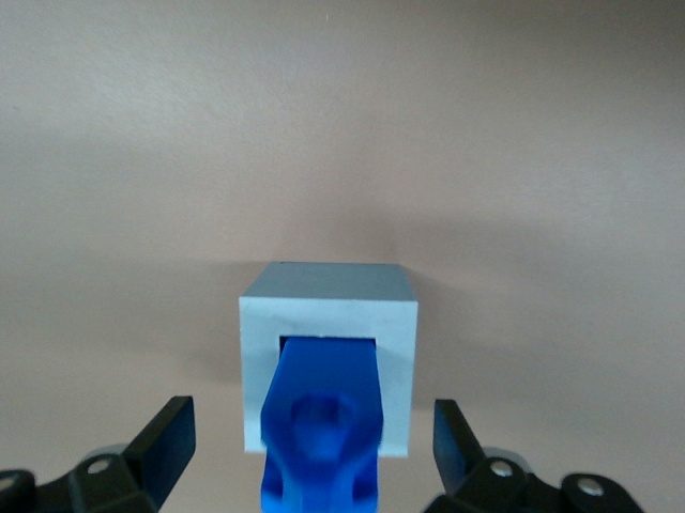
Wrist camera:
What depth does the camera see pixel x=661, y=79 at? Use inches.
10.1 inches
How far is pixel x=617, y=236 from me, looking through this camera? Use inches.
10.9 inches
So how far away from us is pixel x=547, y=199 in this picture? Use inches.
10.8 inches
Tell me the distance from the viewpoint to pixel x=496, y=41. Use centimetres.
25.4 centimetres
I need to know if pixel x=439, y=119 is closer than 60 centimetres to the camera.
yes
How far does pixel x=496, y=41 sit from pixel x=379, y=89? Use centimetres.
7.7 centimetres
